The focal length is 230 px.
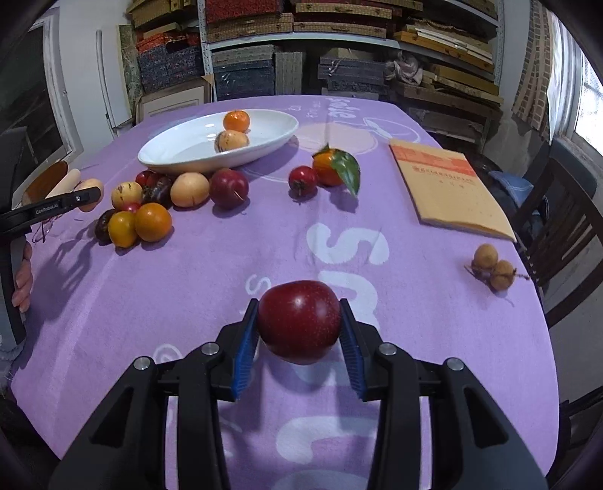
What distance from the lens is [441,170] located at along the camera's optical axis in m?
0.29

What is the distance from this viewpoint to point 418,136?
0.40m

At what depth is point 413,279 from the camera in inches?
6.80

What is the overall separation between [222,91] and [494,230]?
5.287 ft

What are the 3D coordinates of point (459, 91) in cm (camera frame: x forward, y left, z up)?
(88.8, -97.6, 94.6)

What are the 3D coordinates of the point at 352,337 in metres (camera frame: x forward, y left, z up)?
(0.089, -0.023, -0.037)

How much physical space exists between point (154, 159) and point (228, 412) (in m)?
0.36

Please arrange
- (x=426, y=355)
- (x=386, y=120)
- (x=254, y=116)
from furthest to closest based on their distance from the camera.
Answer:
(x=386, y=120)
(x=254, y=116)
(x=426, y=355)

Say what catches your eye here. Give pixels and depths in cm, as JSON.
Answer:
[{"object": "red apple", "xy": [299, 320], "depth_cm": 9.7}]

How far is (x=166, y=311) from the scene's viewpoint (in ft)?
0.51

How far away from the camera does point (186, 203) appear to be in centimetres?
23.3

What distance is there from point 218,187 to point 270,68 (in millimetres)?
1382

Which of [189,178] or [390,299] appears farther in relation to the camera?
[189,178]

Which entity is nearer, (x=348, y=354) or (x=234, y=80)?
(x=348, y=354)

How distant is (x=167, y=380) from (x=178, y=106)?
1.67 metres

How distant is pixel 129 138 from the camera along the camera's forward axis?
0.51 m

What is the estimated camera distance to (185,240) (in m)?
0.21

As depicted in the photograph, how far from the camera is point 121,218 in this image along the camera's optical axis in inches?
7.27
